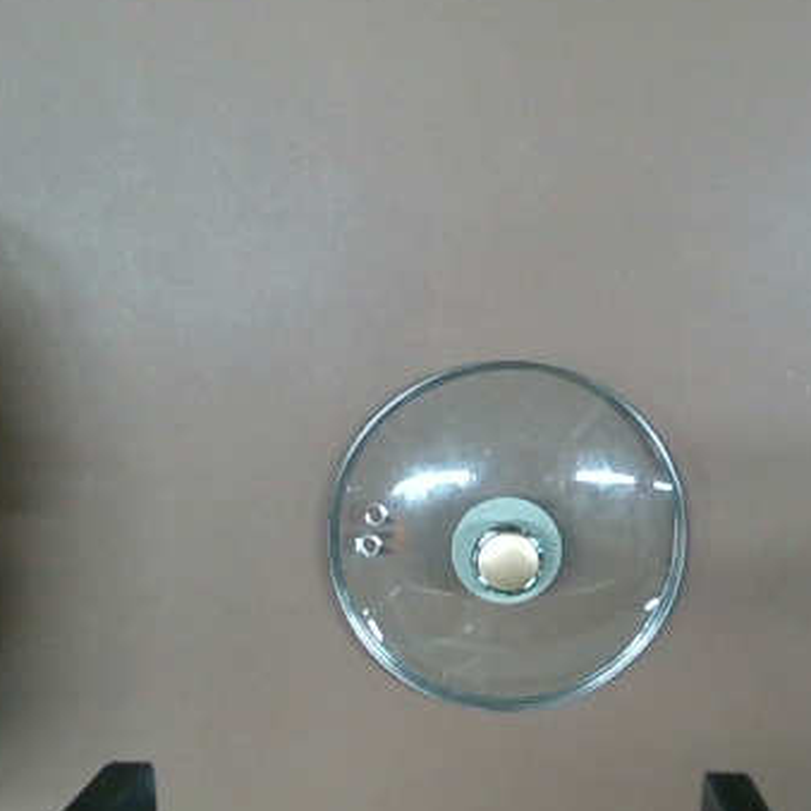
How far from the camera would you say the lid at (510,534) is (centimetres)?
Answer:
I'd say 57.2 cm.
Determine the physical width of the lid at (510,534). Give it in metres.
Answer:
Somewhere near 0.240 m.
